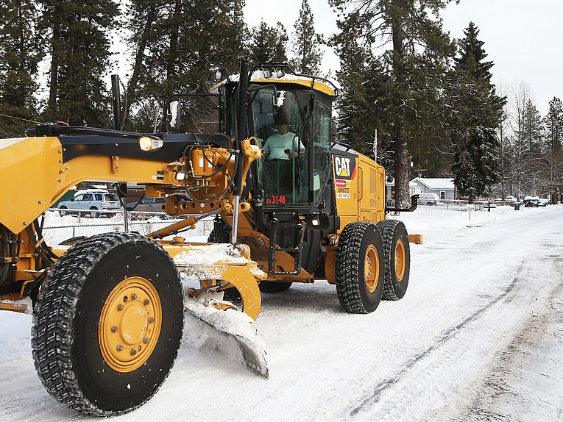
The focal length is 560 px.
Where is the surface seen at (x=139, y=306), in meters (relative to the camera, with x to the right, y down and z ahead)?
(-0.91, 0.61, 3.55)

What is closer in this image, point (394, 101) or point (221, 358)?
point (221, 358)

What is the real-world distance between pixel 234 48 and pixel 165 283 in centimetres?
2656

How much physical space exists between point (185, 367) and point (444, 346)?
253cm

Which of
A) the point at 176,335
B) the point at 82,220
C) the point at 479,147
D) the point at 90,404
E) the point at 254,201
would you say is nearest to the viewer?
the point at 90,404

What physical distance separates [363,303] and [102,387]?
410 centimetres

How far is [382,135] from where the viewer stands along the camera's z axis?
2864 centimetres

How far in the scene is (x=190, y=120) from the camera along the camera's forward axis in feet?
81.8

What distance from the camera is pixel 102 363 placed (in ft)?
10.7

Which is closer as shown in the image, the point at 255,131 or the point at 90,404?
the point at 90,404

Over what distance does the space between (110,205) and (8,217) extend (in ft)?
84.3

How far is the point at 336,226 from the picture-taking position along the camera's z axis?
726 centimetres

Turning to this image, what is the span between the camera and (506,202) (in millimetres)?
62384

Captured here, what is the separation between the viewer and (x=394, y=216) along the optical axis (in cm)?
3054

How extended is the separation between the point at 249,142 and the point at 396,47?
81.9ft

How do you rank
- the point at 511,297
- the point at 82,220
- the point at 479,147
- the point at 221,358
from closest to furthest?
1. the point at 221,358
2. the point at 511,297
3. the point at 82,220
4. the point at 479,147

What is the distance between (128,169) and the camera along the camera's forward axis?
425 centimetres

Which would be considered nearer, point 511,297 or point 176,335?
point 176,335

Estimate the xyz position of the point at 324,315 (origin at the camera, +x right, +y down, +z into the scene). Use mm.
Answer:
(516, 1268, 6842)

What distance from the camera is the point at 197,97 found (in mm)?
6390

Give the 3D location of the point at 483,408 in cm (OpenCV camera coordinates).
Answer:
(139, 137, 394)

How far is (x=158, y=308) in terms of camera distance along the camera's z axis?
369 cm

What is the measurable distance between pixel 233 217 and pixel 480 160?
1898 inches
